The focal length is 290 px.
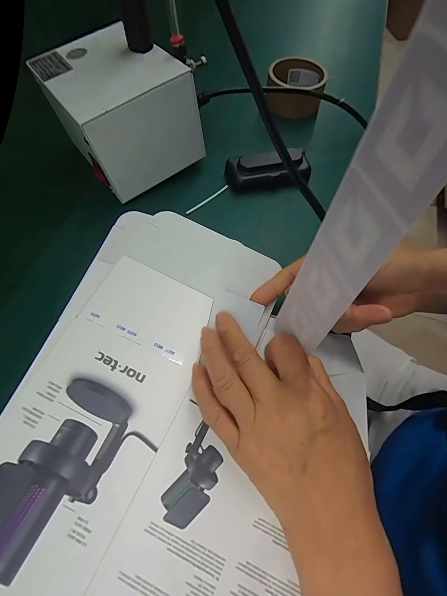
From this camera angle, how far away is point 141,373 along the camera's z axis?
0.747ft

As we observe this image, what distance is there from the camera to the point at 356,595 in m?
0.15

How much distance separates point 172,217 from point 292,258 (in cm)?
15.8

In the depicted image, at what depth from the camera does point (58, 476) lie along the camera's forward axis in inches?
7.72

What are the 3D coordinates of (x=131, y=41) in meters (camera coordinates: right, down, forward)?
(-0.099, -0.276, 0.310)

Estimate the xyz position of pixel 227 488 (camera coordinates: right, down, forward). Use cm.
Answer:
(0.3, 13.4, 20.3)

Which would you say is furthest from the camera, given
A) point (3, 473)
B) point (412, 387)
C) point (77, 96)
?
point (412, 387)

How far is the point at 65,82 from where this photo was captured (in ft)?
0.98

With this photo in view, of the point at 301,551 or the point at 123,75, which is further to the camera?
the point at 123,75

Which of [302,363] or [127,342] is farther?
[127,342]

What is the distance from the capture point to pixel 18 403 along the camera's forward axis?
21.0 cm

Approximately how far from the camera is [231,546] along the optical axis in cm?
19.1

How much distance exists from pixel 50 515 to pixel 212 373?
14.0 cm

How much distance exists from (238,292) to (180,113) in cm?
21.3

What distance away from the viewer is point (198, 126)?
13.34 inches

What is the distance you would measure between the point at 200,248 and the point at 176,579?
24.7cm

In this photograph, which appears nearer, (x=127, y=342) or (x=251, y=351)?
(x=251, y=351)

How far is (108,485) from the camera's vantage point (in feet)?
0.65

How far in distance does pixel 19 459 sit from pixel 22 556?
0.181 feet

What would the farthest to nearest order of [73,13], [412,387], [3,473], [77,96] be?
[412,387] → [73,13] → [77,96] → [3,473]

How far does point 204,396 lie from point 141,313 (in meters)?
0.09

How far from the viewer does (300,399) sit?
0.17 meters

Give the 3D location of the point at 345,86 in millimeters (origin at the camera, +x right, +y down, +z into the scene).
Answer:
(248, -430, 586)
